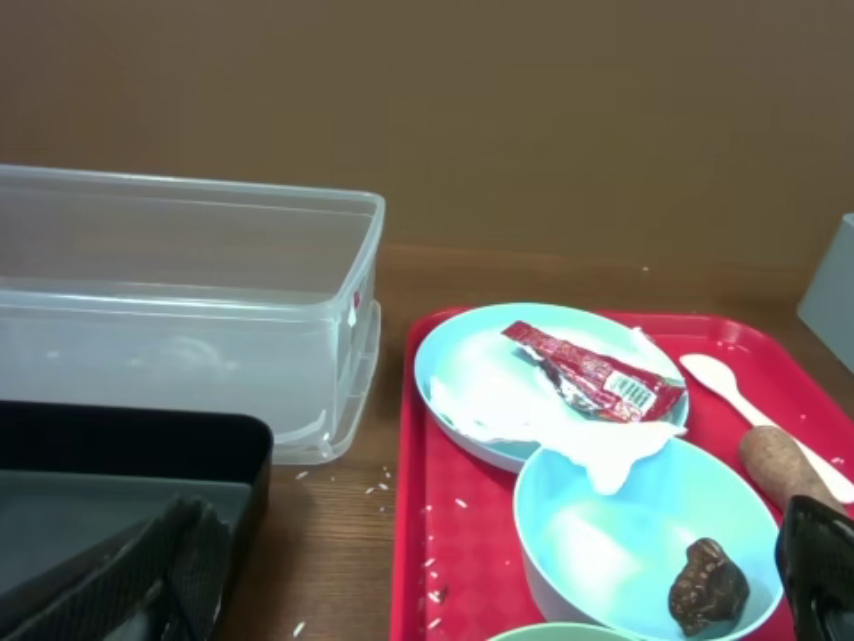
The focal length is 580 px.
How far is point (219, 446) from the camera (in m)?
0.302
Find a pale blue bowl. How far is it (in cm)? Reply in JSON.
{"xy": [609, 533], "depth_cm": 30.5}
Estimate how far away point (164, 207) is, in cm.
42.6
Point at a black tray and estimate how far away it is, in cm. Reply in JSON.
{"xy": [40, 481], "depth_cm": 30.3}
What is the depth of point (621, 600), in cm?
27.3
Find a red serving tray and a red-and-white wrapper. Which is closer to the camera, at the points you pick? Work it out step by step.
Red serving tray: pixel (458, 533), depth ≈ 29.9 cm
Red-and-white wrapper: pixel (591, 371), depth ≈ 39.1 cm
Depths: 29.9 < 39.1
Closer: red serving tray
